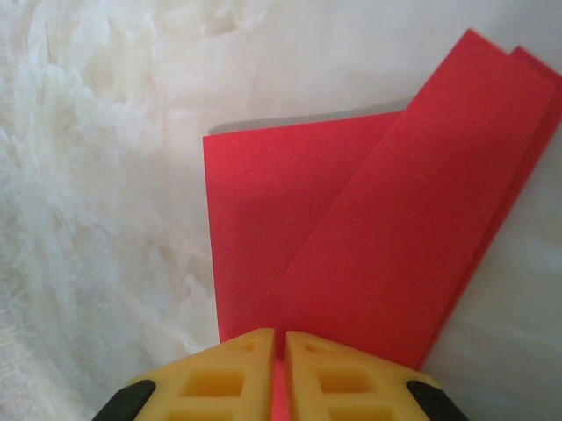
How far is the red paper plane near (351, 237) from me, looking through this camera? 75 mm
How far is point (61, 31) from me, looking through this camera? 145 mm
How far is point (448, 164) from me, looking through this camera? 61 mm
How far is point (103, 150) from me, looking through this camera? 139 mm
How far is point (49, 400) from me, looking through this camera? 231 mm
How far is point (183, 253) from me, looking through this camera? 117 mm
